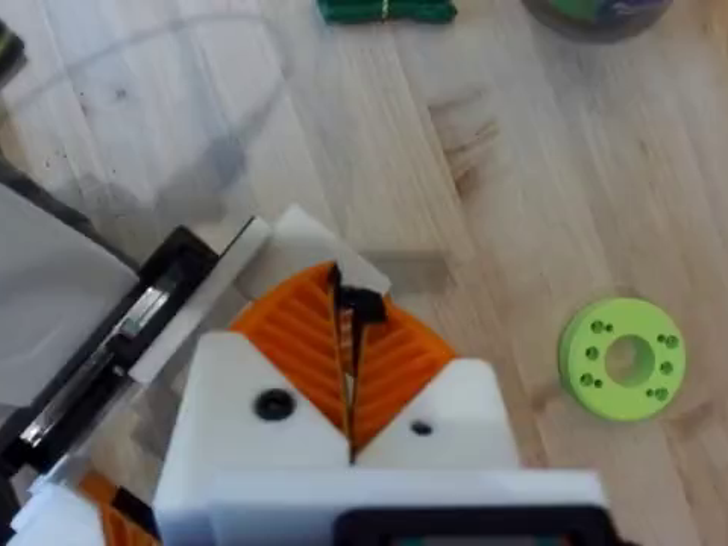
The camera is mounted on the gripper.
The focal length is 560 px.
Give me the depth of pixel (358, 281). I need it in inches. Roughly is fine. Leave out the unit.
Answer:
9
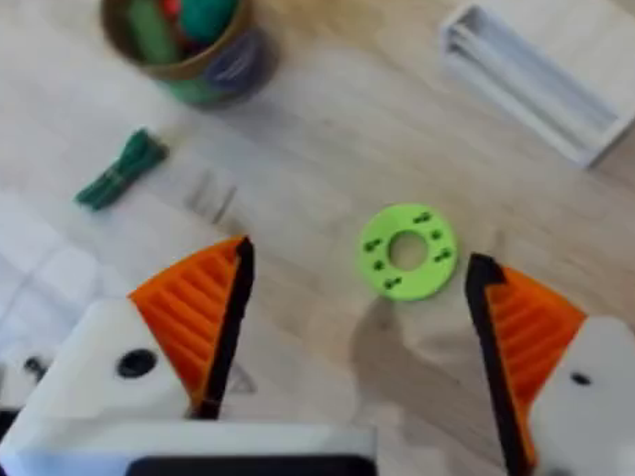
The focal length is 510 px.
Give me the depth of pixel (178, 66). I need it in inches. Roughly is fine. Leave out the unit.
Answer:
17
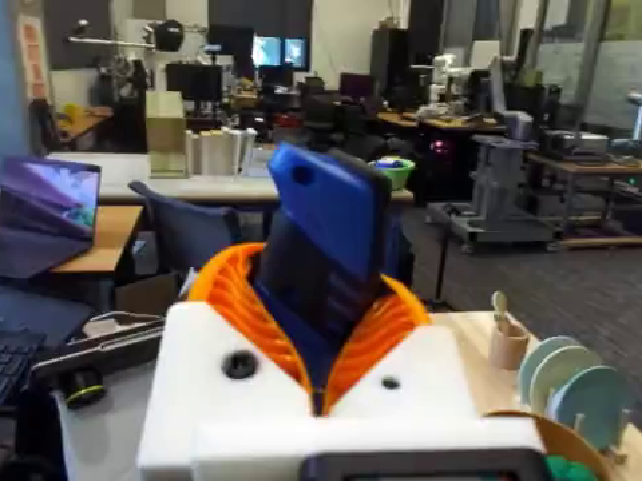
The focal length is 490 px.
Give me the depth of pixel (567, 34). I need it in inches. Roughly is fine. Leave out the unit.
Answer:
219
